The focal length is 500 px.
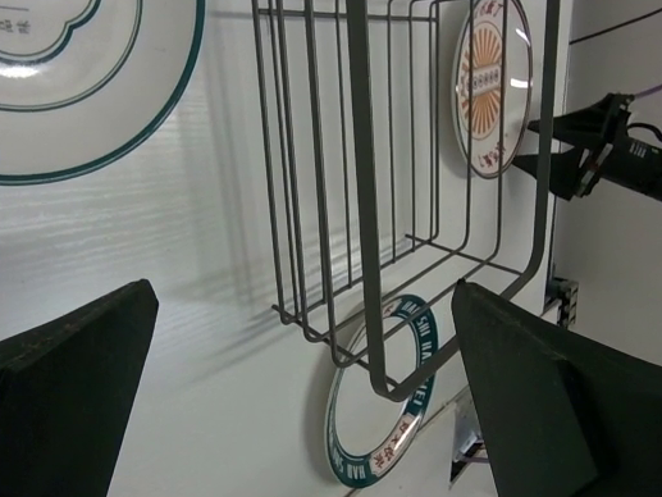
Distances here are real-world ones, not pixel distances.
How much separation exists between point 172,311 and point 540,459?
0.233m

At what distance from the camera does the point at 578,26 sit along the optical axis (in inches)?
36.52

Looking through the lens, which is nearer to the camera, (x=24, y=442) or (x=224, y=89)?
(x=24, y=442)

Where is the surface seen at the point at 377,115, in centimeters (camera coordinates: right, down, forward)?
(3.7, -10.6, 39.6)

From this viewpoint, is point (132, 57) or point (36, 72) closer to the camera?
point (36, 72)

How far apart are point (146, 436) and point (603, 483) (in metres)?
0.270

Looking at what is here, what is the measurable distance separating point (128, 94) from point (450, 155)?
34.2 cm

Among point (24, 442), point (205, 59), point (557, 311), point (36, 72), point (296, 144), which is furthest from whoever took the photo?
point (557, 311)

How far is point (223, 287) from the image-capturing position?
0.312m

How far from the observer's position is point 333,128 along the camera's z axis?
1.181 ft

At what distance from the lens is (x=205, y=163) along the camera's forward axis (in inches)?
11.19

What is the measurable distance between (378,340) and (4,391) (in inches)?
7.54

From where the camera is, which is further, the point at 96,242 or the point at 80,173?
the point at 96,242

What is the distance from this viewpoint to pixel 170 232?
0.276 metres

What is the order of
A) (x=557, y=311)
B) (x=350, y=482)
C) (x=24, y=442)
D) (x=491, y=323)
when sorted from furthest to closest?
(x=557, y=311) → (x=350, y=482) → (x=491, y=323) → (x=24, y=442)

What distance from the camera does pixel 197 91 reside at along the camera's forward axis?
272 millimetres

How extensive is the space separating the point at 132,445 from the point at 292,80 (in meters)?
0.240

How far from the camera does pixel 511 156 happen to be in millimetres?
616

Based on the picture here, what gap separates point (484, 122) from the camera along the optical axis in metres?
0.542

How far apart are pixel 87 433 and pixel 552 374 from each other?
9.3cm

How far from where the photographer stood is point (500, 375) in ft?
0.366

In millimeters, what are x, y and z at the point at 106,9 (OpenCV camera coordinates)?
(-103, -110, 223)

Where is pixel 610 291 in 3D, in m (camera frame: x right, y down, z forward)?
(0.533, 0.081, 0.963)
